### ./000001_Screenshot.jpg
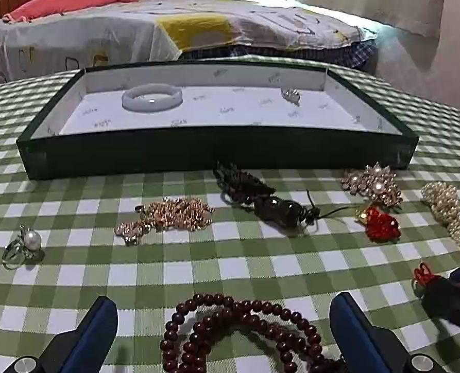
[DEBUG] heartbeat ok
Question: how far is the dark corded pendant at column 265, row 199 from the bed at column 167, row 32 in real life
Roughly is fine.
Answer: About 558 mm, straight-line.

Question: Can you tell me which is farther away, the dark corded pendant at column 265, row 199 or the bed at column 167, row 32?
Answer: The bed is the more distant one.

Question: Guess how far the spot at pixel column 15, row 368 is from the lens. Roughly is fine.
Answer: Roughly 59 mm.

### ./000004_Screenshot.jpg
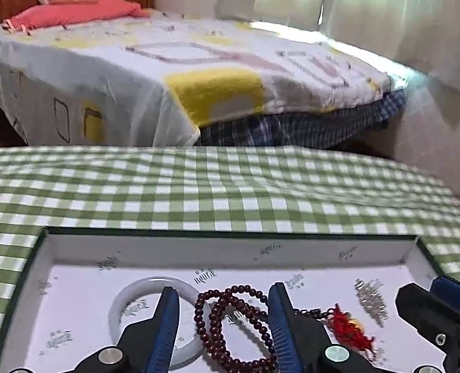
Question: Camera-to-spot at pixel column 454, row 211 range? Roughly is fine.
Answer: About 414 mm.

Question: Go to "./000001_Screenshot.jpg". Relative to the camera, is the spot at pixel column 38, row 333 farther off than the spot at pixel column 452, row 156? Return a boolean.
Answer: false

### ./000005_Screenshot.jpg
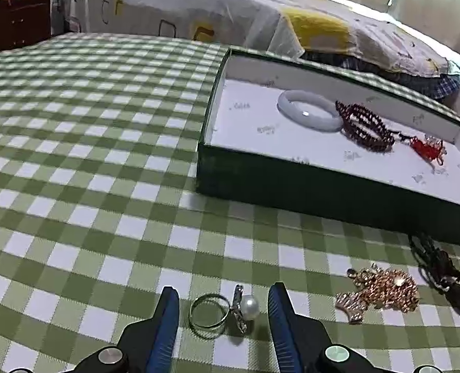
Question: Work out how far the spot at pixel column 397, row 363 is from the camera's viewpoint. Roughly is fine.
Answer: Estimated at 121 mm.

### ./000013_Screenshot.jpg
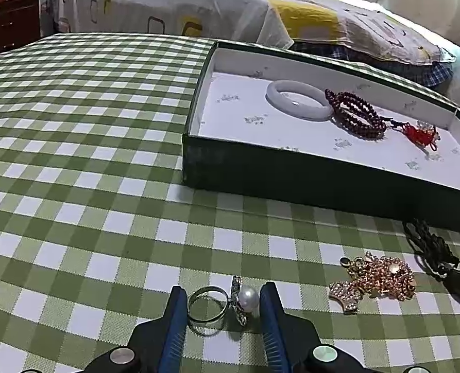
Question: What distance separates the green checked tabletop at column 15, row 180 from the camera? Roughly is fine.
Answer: The depth is 169 mm.

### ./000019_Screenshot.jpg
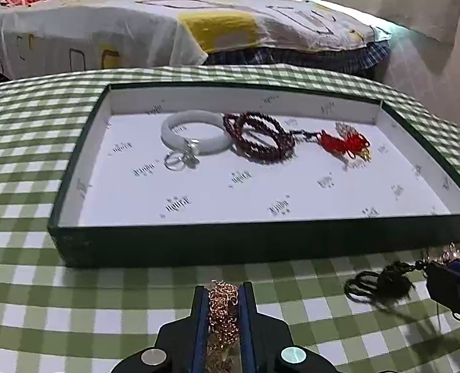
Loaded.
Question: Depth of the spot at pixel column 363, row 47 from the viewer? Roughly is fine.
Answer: I'd estimate 1273 mm.

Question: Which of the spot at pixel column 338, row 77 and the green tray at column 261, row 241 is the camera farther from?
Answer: The spot at pixel column 338, row 77 lies farther out.

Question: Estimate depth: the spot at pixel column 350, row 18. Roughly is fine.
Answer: Depth: 1375 mm.

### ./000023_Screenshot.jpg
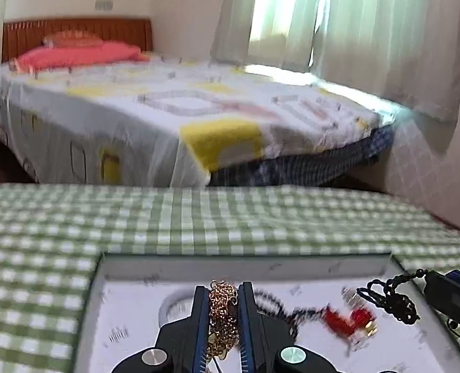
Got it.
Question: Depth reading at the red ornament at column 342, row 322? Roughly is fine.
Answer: About 265 mm.

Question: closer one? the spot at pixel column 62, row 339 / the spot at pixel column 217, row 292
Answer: Closer: the spot at pixel column 217, row 292

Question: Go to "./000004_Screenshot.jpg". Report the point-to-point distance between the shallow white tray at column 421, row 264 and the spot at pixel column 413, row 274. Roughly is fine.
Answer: About 15 mm.

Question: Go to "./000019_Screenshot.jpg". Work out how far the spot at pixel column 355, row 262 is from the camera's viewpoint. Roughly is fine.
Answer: The depth is 196 mm.

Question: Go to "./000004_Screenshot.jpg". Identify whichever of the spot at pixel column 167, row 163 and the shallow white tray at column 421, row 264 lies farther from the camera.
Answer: The spot at pixel column 167, row 163, it's more distant.

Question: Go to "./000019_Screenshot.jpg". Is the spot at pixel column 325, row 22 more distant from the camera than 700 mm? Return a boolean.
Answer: true

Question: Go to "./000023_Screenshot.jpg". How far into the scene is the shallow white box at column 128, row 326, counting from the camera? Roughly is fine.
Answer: About 246 mm.

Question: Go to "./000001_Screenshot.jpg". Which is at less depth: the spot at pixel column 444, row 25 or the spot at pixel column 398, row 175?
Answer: The spot at pixel column 398, row 175 is closer to the camera.

